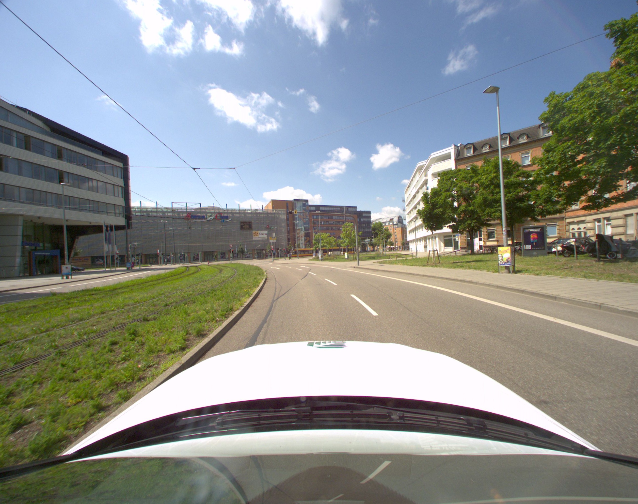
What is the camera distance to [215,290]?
9.87 metres

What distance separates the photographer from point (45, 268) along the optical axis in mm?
39512

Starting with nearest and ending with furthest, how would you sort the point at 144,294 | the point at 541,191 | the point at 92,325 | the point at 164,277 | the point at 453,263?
the point at 92,325
the point at 144,294
the point at 541,191
the point at 453,263
the point at 164,277

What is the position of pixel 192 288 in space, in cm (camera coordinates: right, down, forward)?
(-646, 184, 1179)

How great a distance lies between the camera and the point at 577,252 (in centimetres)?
1580

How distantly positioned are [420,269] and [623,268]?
8837 mm

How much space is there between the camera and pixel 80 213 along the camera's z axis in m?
38.5

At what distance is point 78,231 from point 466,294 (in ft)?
198

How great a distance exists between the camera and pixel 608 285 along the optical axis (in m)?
7.13

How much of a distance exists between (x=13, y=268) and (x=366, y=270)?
46224mm

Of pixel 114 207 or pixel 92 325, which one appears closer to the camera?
pixel 92 325

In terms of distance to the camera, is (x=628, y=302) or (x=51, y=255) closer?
(x=628, y=302)

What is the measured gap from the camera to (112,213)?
45137 mm

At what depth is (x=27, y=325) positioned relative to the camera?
18.9 feet

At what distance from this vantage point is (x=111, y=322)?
5.70 m

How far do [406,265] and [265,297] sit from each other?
15.1 meters

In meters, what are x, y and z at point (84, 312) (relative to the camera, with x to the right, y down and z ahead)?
(-6.99, 1.80, 6.99)

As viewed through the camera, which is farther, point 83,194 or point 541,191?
point 83,194

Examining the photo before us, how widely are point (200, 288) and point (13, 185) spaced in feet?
134

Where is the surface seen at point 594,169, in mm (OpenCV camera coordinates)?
(11020, -3262, 9723)

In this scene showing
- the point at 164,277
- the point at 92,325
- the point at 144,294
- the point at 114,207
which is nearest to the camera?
the point at 92,325

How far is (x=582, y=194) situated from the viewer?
12470mm

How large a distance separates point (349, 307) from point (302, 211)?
18.2m
